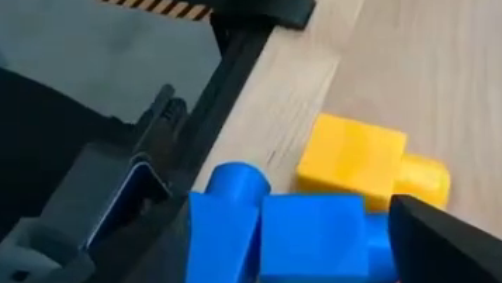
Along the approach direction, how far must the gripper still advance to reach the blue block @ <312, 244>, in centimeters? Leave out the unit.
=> 4.3
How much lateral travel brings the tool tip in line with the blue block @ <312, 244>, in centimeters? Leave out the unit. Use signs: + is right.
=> 1.3
